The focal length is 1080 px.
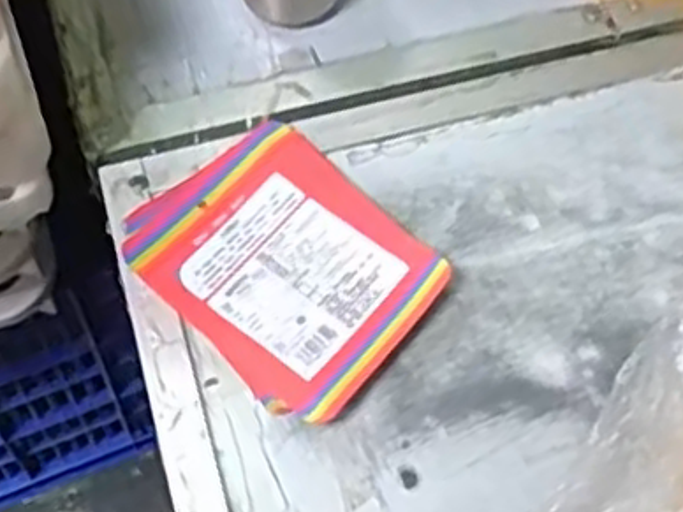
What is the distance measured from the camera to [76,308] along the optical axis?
887 mm

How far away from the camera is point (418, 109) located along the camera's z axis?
63.6 centimetres

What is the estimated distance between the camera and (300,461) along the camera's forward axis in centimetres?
53.3

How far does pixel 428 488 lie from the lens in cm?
52.8

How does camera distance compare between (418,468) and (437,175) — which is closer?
(418,468)

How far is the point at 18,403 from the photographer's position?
3.197ft

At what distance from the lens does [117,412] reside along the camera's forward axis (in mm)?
1074

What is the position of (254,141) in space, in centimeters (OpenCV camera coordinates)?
(-4.9, -6.4, 60.6)

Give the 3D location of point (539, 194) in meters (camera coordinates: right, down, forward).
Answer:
(0.110, -0.034, 0.606)

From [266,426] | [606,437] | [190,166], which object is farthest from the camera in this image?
[190,166]

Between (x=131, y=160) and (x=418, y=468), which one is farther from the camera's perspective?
(x=131, y=160)

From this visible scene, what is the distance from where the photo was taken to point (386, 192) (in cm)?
60.6

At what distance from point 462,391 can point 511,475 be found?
4.9 cm

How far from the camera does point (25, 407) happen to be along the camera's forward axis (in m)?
0.986

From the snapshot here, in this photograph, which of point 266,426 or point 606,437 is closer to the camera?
point 606,437

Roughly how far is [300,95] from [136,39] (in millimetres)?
107

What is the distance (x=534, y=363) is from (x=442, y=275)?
0.065 metres

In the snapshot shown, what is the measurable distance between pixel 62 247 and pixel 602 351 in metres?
0.447

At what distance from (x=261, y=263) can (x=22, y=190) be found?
0.141 metres

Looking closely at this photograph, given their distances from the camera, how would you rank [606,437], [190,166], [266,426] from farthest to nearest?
1. [190,166]
2. [266,426]
3. [606,437]

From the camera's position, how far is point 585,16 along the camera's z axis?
66.3 centimetres

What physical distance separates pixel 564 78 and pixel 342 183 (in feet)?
0.506

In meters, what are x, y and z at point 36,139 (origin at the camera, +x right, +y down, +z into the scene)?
(-0.164, -0.063, 0.573)
